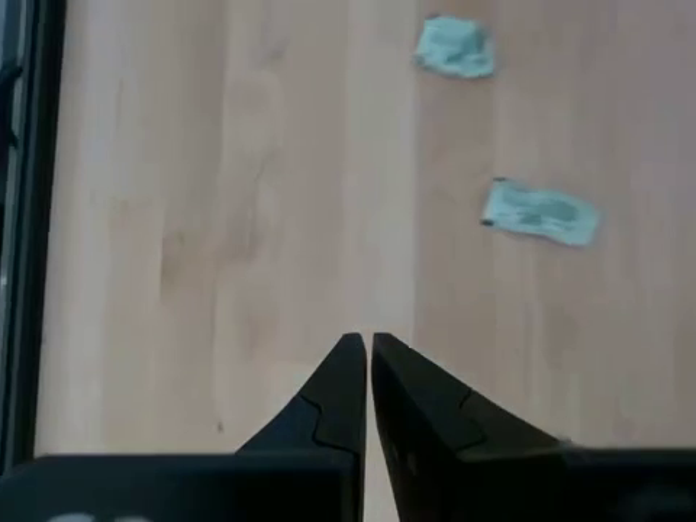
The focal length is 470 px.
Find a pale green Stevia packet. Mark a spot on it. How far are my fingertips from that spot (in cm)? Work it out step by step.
Where the fingertips would meet: at (363, 348), depth ≈ 11.0 cm
Pale green Stevia packet: at (540, 212), depth ≈ 27.2 cm
Ahead = object depth - fingertip depth = 27.2 - 11.0 = 16.2 cm
Right of the fingertips ≈ 11.8 cm
Down from the fingertips ≈ -5.0 cm
Distance = √(ahead² + right² + down²) = √(16.2² + 11.8² + (-5.0)²) = 20.7 cm
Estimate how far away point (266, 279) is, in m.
0.325
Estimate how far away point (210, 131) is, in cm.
34.8
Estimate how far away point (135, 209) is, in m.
0.363
